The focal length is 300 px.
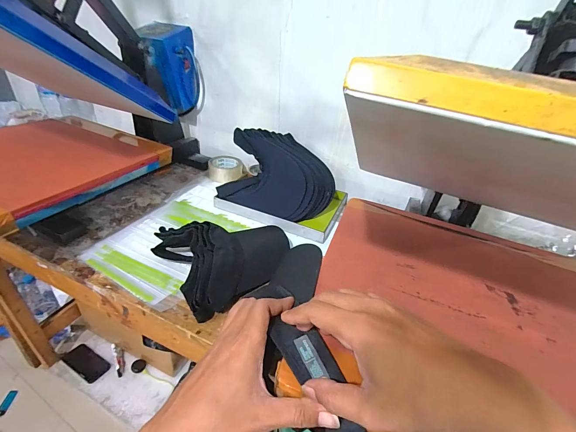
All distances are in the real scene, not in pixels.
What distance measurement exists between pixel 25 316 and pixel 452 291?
120.6cm

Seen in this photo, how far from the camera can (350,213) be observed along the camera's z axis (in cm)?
51.7

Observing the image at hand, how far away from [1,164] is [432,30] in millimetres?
877

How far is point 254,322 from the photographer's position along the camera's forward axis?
0.299m

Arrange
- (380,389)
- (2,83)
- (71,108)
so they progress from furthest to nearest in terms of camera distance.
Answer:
(2,83)
(71,108)
(380,389)

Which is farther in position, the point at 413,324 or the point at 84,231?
the point at 84,231

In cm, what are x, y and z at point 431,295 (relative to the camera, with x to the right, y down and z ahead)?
(18.5, 10.3, 38.3)

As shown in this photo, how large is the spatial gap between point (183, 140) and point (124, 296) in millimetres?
559

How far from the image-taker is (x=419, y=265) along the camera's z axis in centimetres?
43.0

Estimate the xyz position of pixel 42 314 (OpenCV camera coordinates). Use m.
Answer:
(-0.920, 0.369, 1.112)

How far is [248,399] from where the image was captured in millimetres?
256

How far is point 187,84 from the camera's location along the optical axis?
0.829 metres

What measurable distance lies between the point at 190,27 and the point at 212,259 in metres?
0.640

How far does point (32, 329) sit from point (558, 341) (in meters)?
1.355

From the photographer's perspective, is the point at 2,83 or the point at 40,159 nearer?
the point at 40,159

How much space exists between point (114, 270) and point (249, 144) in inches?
15.67

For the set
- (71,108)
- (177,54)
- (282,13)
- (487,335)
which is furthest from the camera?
(71,108)

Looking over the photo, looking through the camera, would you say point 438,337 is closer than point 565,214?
Yes

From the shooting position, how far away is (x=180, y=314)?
49.3 centimetres

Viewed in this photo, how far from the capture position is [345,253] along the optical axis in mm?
432

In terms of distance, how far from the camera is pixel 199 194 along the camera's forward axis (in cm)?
80.9

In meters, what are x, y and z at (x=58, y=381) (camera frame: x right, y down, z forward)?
(-0.795, 0.572, 1.027)

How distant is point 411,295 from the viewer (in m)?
0.381
